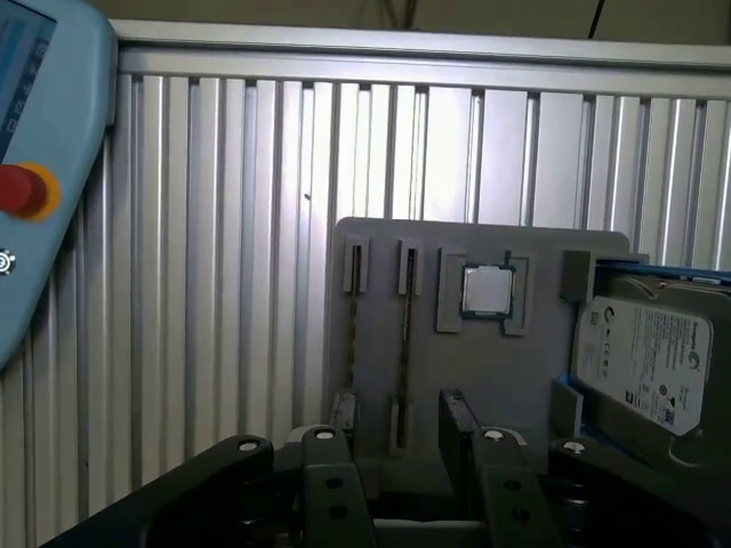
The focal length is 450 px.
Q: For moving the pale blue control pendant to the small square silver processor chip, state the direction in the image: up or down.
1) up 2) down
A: 2) down
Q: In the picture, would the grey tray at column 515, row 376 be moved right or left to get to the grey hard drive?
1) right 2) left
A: 1) right
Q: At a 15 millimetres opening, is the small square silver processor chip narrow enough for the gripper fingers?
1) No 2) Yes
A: 1) No
